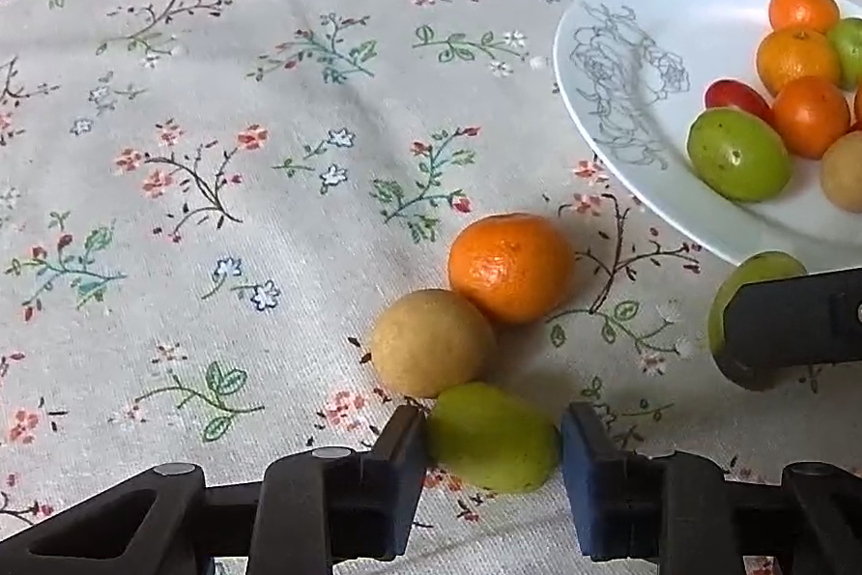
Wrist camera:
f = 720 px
<question>Which one's nearer, the loose orange or the flowered tablecloth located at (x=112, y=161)?
Options: the flowered tablecloth | the loose orange</question>
<answer>the loose orange</answer>
<question>Which one's nearer, the white plate or the brown fruit located at (x=433, y=342)?
Options: the white plate | the brown fruit</question>
<answer>the brown fruit</answer>
<question>Give me the width of the loose orange, please.
Options: 33 cm | 15 cm | 3 cm | 7 cm</question>
<answer>3 cm</answer>
<question>How distant is the small green fruit located at (x=494, y=437) from the loose orange located at (x=510, y=268)?
Options: 10 cm | 5 cm | 40 cm | 20 cm</question>
<answer>5 cm</answer>
